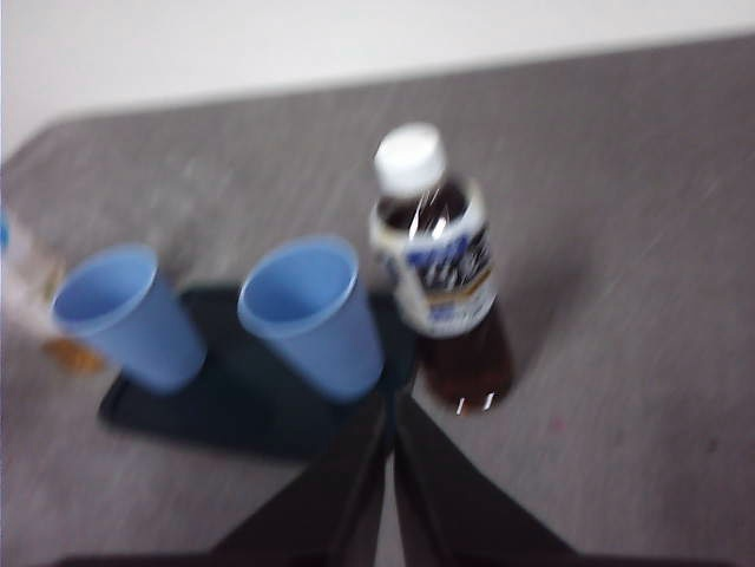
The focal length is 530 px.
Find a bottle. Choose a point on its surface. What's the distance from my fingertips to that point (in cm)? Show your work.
Where the fingertips would meet: pixel (391, 409), depth ≈ 12.3 cm
Bottle: pixel (428, 227), depth ≈ 24.7 cm
Forward = object depth - fingertip depth = 24.7 - 12.3 = 12.4 cm
Right of the fingertips ≈ 1.9 cm
Down from the fingertips ≈ -5.5 cm
Straight-line distance = sqrt(forward^2 + right^2 + down^2) = sqrt(12.4^2 + 1.9^2 + (-5.5)^2) = 13.7 cm
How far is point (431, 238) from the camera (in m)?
0.247
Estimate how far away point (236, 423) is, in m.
0.419
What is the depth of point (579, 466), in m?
0.338
